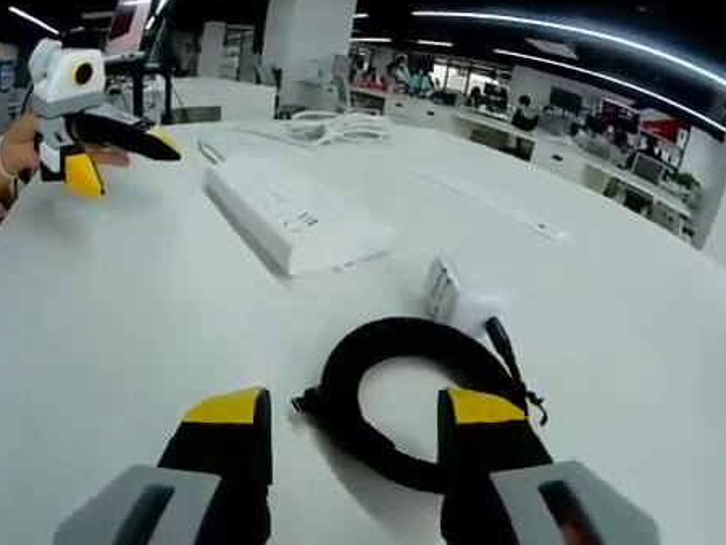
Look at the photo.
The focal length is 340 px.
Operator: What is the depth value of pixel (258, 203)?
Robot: Looks like 26.4 cm.
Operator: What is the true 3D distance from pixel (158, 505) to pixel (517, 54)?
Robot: It comes to 623.3 cm.
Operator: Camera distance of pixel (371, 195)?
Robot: It's 39.9 cm away.
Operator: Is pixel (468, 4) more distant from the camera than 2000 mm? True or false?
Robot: True
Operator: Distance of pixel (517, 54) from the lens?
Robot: It's about 438.2 cm away.
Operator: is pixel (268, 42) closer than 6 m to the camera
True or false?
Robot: True
